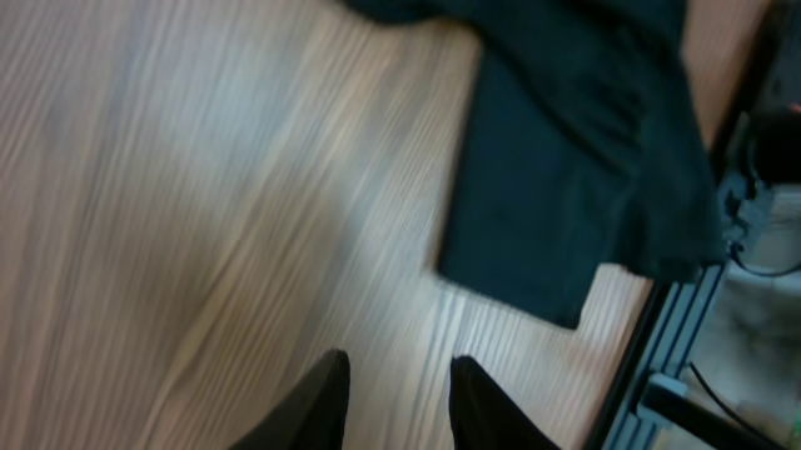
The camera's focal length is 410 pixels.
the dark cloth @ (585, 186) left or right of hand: right
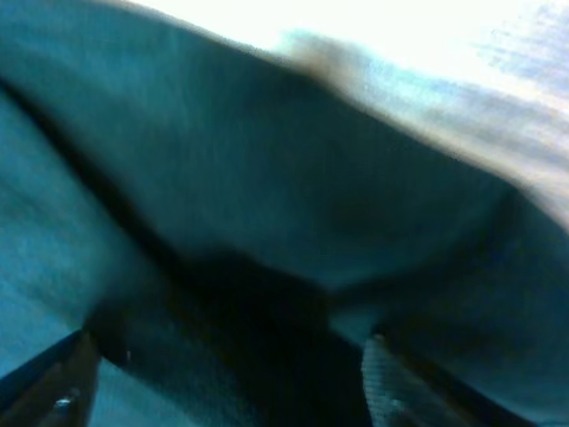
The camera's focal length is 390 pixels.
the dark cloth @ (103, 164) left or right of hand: left
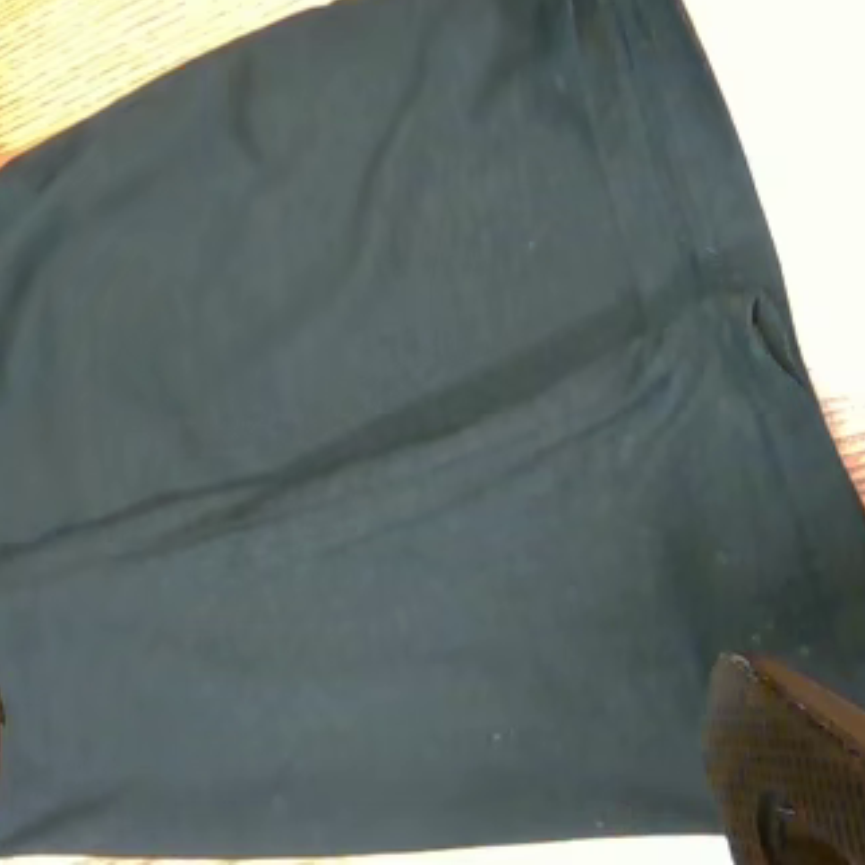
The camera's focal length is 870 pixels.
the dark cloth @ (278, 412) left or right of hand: left
